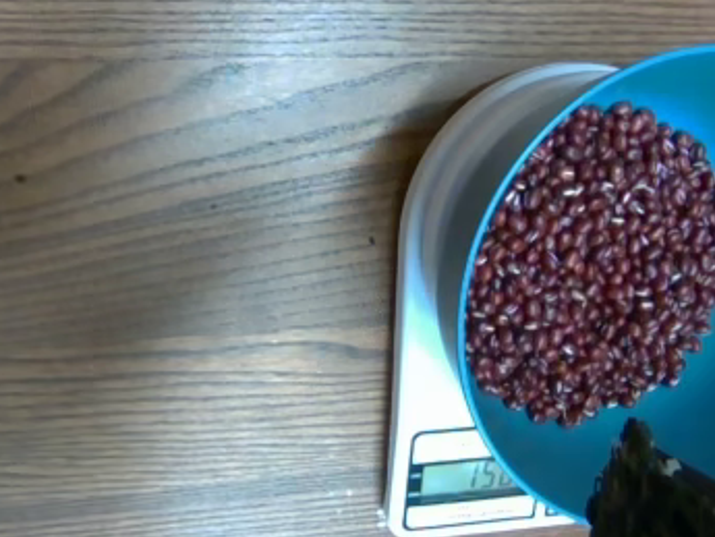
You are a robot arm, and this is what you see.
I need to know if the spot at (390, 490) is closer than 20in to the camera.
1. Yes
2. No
1
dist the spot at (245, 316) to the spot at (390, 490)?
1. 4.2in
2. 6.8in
1
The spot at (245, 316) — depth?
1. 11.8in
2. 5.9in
1
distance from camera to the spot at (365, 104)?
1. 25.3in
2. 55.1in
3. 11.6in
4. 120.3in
3
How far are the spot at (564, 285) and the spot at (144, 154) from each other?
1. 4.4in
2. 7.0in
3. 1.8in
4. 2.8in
2
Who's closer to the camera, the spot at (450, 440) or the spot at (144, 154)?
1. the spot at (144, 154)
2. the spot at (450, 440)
1
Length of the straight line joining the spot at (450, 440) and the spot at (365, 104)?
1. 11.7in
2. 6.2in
2
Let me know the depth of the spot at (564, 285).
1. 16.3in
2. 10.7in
2
